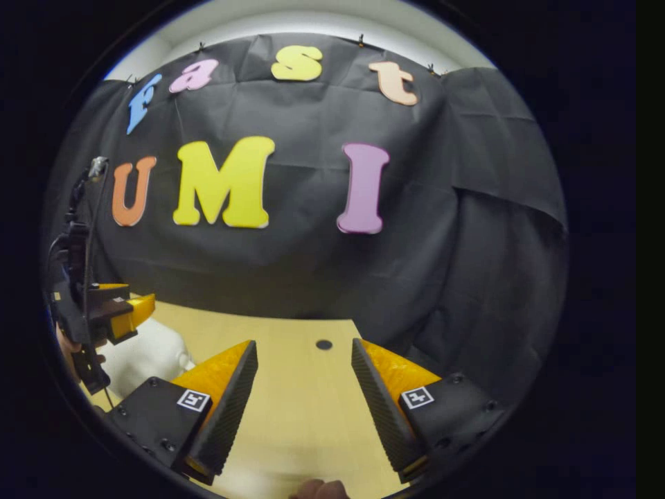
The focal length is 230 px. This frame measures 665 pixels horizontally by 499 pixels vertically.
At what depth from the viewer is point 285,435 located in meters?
0.31

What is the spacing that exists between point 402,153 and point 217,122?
686 mm

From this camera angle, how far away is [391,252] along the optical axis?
2.809 feet

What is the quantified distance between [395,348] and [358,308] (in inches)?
14.15

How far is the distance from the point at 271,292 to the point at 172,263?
0.42 metres

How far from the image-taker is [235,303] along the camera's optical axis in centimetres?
79.1

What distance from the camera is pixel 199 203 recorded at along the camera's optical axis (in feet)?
2.27

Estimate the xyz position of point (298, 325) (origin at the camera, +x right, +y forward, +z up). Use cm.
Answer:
(-12.1, 79.2, -31.5)

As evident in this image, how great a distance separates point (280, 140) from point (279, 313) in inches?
28.47

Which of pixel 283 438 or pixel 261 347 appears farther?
pixel 261 347

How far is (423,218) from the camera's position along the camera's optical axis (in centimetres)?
85.9

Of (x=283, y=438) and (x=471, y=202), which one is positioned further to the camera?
(x=471, y=202)

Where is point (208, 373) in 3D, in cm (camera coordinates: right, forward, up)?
(-6.2, 8.8, -7.2)

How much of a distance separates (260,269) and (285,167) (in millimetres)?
413

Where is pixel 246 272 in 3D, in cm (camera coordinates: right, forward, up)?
(-30.4, 77.1, -9.0)

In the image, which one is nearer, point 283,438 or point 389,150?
point 283,438

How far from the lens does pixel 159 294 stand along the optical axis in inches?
28.89

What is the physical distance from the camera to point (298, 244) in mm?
770

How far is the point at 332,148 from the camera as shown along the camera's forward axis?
724mm

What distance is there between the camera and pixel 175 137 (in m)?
0.61

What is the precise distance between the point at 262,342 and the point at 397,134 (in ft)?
3.19
